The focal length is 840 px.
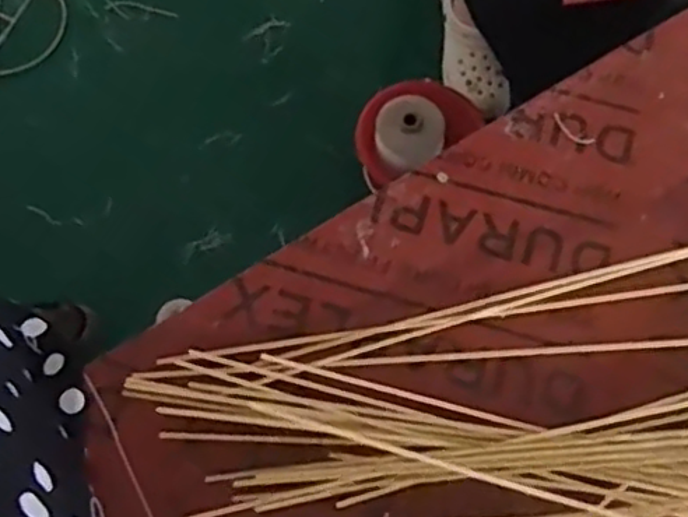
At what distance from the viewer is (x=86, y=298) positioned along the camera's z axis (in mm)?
1386

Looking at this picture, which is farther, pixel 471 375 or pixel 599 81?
pixel 599 81

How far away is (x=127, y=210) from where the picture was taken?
139.3 centimetres

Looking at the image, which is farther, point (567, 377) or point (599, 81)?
point (599, 81)

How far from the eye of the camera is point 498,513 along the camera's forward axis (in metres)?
0.544

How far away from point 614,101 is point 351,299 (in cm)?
26.3

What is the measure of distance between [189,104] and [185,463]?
3.217 feet

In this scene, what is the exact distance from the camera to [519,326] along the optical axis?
596mm

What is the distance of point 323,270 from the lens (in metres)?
0.608

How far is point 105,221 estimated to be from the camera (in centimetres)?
138.8

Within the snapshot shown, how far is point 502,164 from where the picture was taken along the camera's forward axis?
0.642 metres

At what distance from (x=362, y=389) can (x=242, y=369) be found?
84 millimetres

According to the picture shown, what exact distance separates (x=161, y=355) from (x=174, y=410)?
1.60 inches

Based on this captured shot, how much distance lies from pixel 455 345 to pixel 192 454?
0.639 feet

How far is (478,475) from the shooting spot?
54.9 cm

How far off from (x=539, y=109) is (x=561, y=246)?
0.112m

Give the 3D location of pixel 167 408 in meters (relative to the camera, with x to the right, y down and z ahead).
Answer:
(-0.120, 0.101, 0.562)

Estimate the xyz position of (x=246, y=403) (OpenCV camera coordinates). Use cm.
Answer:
(-6.7, 9.8, 56.8)

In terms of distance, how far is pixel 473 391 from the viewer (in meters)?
0.588

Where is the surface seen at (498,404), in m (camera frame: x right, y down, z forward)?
(0.106, 0.101, 0.589)
